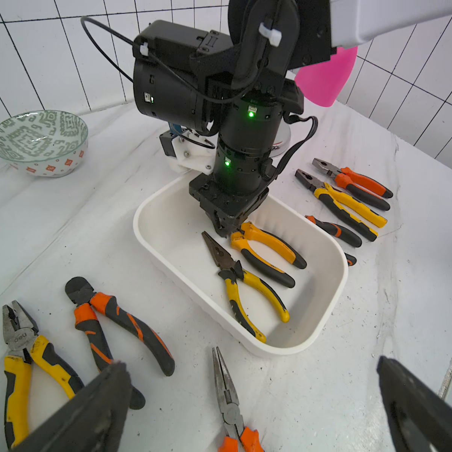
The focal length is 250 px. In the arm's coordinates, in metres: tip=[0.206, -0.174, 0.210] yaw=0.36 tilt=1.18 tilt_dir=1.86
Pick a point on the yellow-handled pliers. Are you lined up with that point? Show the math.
Yellow-handled pliers: pixel (232, 272)
Spot straight below the gripper: (213, 421)
Error right in the image ~ 0.013 m
Error up in the image ~ 0.146 m
Image right, in the arm's axes = (cos(yaw), sin(yaw)) = (cos(0.36), sin(0.36)) = (0.936, 0.352)
Image up, in the arm's axes = (-sin(yaw), cos(yaw)) = (-0.352, 0.936)
Move = error right * image right + error up * image up = 0.013 * (0.936, 0.352) + 0.146 * (-0.352, 0.936) = (-0.039, 0.141) m
New position = tip + move = (0.206, -0.174) + (-0.039, 0.141) = (0.167, -0.033) m
Distance to move = sqrt((-0.039)**2 + 0.141**2) = 0.146 m
Lined up (within 0.02 m)? 0.146 >= 0.02, so no
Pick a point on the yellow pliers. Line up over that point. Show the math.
Yellow pliers: pixel (250, 232)
Spot straight below the gripper: (213, 421)
Error right in the image ~ 0.034 m
Error up in the image ~ 0.199 m
Image right, in the arm's axes = (cos(yaw), sin(yaw)) = (cos(0.36), sin(0.36)) = (0.936, 0.352)
Image up, in the arm's axes = (-sin(yaw), cos(yaw)) = (-0.352, 0.936)
Move = error right * image right + error up * image up = 0.034 * (0.936, 0.352) + 0.199 * (-0.352, 0.936) = (-0.038, 0.198) m
New position = tip + move = (0.206, -0.174) + (-0.038, 0.198) = (0.168, 0.024) m
Distance to move = sqrt((-0.038)**2 + 0.198**2) = 0.202 m
Already lined up (within 0.02 m)? 0.202 >= 0.02, so no
